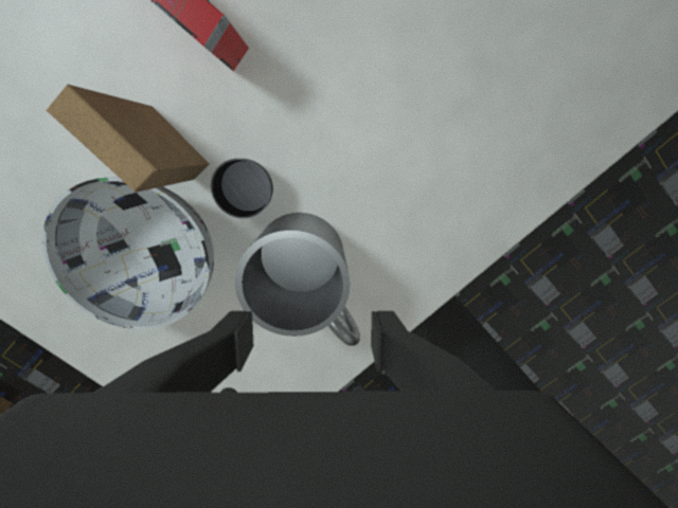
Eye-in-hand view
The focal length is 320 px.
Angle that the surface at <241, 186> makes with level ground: 0°
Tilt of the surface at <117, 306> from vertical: 16°
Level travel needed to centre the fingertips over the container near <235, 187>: 8 cm
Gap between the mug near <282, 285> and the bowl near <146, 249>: 2 cm
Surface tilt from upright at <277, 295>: 1°
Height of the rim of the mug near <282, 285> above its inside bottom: 6 cm
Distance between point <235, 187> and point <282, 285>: 9 cm
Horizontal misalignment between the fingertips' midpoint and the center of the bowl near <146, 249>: 13 cm
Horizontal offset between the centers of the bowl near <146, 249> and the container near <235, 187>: 9 cm
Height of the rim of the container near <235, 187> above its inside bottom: 2 cm
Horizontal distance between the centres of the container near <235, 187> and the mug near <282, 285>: 7 cm
